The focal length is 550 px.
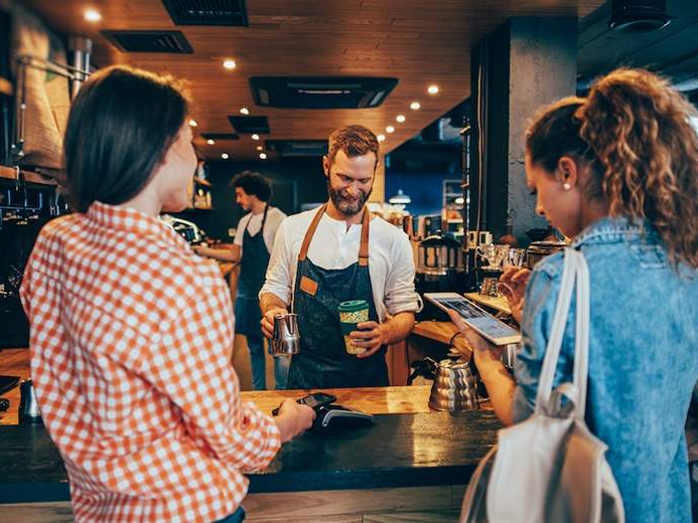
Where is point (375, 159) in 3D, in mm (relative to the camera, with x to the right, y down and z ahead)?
(114, -446, 2410)

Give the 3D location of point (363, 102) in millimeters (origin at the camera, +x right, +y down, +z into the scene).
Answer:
(129, -1476, 5104)

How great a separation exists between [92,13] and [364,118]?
4745mm

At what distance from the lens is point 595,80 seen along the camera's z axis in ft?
3.63

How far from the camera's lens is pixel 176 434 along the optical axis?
35.0 inches

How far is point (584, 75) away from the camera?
6.46 m

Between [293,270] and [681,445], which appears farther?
[293,270]

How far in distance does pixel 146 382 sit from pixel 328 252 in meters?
1.66

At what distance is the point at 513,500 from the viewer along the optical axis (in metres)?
0.96

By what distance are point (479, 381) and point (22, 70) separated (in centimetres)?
199

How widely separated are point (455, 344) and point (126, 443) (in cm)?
233

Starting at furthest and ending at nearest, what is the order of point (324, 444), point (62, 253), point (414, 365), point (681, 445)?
point (414, 365)
point (324, 444)
point (681, 445)
point (62, 253)

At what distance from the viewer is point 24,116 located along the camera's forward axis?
142cm

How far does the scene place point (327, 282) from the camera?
2429mm

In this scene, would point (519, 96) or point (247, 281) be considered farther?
point (247, 281)

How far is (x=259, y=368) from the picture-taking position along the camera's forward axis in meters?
4.52

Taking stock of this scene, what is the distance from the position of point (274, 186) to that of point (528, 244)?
33.0 feet

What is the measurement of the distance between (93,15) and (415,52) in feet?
7.63

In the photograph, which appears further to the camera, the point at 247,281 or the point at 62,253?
the point at 247,281

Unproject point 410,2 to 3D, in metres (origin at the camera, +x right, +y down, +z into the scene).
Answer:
(0.37, -1.55, 3.30)

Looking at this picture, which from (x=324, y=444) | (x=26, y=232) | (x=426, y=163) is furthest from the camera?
(x=426, y=163)

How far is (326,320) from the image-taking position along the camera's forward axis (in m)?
2.38

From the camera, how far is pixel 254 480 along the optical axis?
122 centimetres
